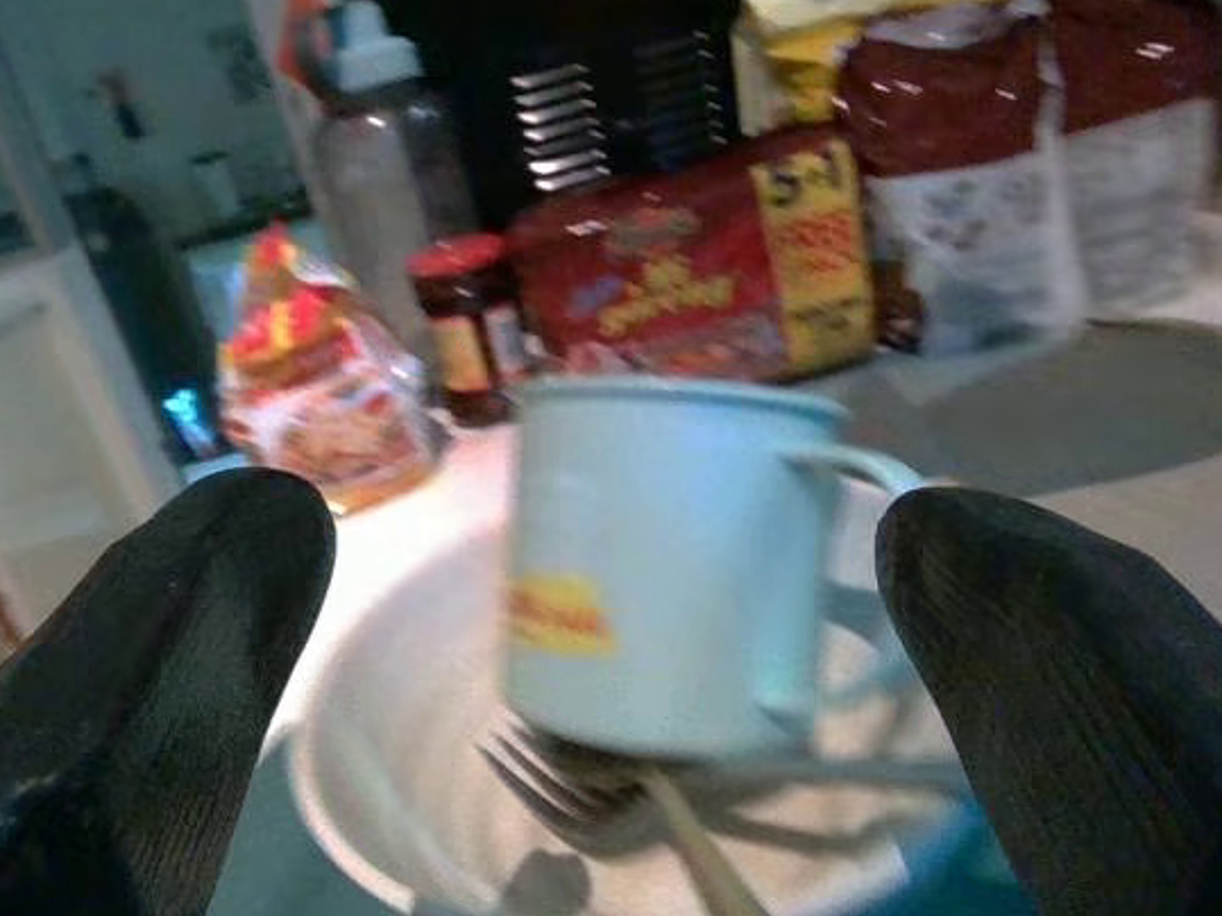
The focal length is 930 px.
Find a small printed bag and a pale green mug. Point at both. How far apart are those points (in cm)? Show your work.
Small printed bag: pixel (309, 379), depth: about 47.9 cm
Pale green mug: pixel (674, 549), depth: about 19.8 cm
Offset across the image: about 15.4 cm
Depth offset = 47.9 - 19.8 = 28.1 cm
Total distance = sqrt(offset across the image^2 + depth offset^2) = sqrt(15.4^2 + 28.1^2) = 32.0 cm
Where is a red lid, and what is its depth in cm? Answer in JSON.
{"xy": [459, 257], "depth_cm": 53.5}
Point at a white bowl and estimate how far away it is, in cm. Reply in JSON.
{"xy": [388, 787], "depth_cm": 22.2}
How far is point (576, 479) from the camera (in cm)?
20.2
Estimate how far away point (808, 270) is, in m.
0.475
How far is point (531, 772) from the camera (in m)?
0.220
